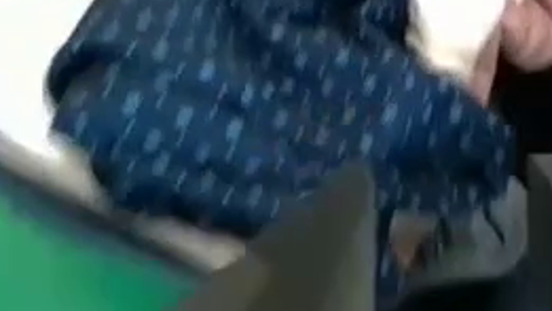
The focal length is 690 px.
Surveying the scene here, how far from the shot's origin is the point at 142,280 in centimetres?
51.0

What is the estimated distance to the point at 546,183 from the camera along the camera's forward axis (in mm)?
92

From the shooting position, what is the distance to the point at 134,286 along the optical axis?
1.660 ft

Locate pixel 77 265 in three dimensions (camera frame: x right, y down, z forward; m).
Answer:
(-0.135, 0.075, 0.511)

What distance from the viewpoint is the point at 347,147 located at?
29.5cm

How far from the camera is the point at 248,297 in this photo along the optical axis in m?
0.066

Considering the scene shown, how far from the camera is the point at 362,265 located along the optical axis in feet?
0.309

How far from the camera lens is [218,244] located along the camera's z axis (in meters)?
0.280

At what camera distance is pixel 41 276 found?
50.7 centimetres

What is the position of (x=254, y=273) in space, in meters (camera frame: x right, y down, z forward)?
(-0.002, 0.011, 0.070)

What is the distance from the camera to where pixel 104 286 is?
50.5 centimetres
